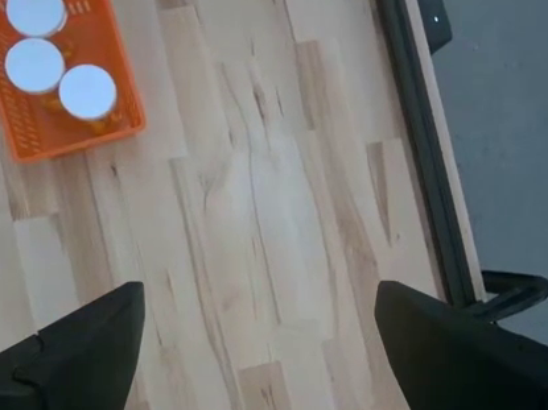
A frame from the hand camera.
Counting pixel columns from the left edge, does the orange basket at (44, 133) come before the middle column? yes
Suppose a robot must pull the small pill bottle at (36, 8), not push it, so it ends up further off-centre in the image. Which side of the small pill bottle at (36, 8) should the gripper hold, left or right? left
Using clock directions with 12 straight ahead, is the orange basket at (44, 133) nearer 3 o'clock or 9 o'clock for someone in front of the camera facing it? 3 o'clock
